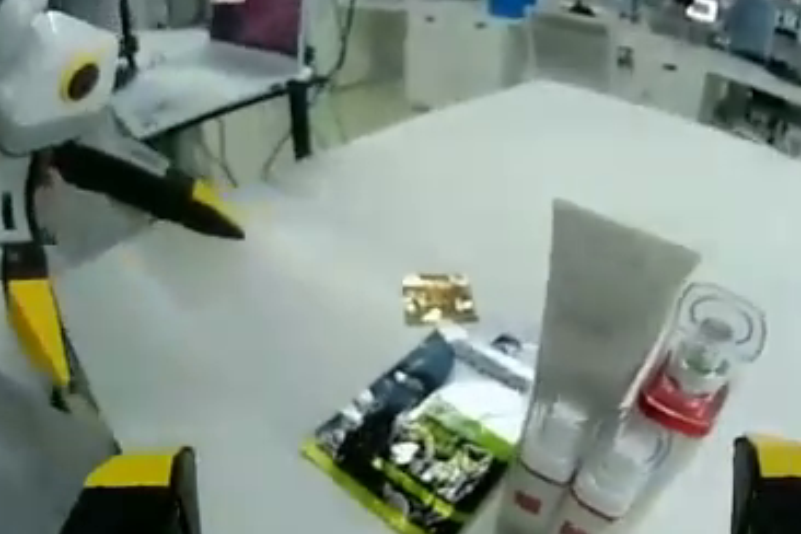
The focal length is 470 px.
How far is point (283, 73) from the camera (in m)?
0.578
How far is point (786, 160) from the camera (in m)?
0.863
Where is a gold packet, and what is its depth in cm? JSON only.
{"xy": [436, 298], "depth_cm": 42.0}
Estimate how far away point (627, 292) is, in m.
0.174
